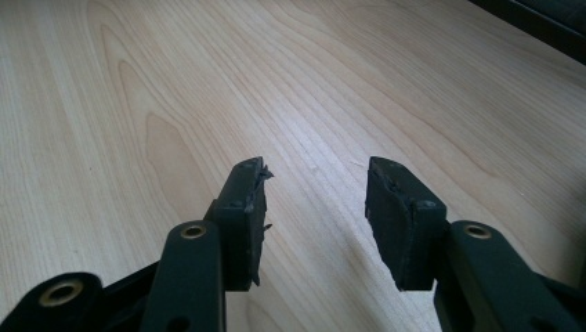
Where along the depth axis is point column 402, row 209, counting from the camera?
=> 7.5 cm
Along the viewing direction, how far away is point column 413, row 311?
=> 12.3 cm
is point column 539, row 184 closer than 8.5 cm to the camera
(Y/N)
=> N
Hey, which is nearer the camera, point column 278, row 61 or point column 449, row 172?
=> point column 449, row 172
